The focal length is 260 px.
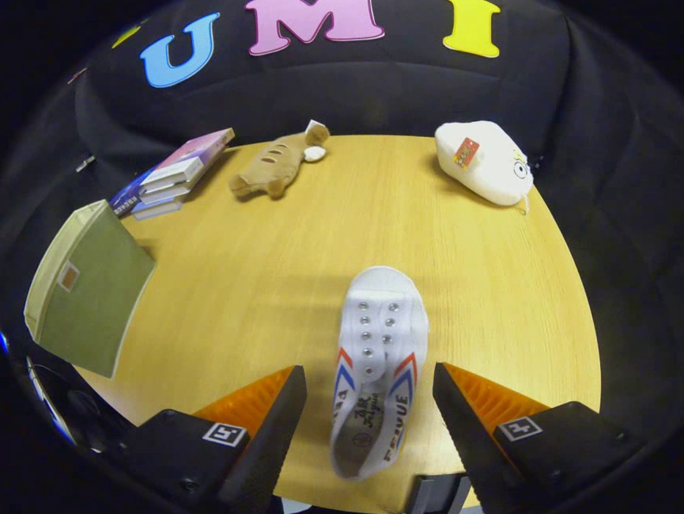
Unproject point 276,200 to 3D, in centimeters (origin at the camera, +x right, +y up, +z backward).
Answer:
(-12.3, 11.9, -46.3)

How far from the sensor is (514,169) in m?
0.31

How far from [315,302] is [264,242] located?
0.15 m

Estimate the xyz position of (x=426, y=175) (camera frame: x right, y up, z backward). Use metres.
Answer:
(0.155, 0.178, -0.449)

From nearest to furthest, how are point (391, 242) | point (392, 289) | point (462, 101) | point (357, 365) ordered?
point (357, 365), point (392, 289), point (391, 242), point (462, 101)

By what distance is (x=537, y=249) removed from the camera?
288 millimetres

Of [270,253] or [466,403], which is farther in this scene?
[270,253]

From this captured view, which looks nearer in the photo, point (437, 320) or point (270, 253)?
point (437, 320)

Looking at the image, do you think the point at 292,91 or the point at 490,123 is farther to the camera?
the point at 292,91

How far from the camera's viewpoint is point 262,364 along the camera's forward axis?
24.8 cm

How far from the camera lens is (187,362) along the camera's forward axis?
260 millimetres

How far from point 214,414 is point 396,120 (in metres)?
0.77

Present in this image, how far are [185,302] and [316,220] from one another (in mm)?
248

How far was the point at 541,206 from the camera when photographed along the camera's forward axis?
34.5cm

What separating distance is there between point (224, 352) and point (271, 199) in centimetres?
32.4

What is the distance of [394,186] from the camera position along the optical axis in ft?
1.43

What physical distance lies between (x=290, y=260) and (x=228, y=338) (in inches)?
5.62

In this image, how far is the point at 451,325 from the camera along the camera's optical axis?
24.6 cm

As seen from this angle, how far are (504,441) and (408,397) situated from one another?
0.13m

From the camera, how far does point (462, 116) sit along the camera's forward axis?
0.57 m

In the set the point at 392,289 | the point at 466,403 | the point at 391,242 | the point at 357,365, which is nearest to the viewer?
the point at 466,403

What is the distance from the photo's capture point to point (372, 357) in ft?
0.64

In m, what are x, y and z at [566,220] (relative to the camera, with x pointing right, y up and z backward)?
(0.755, 0.156, -0.631)
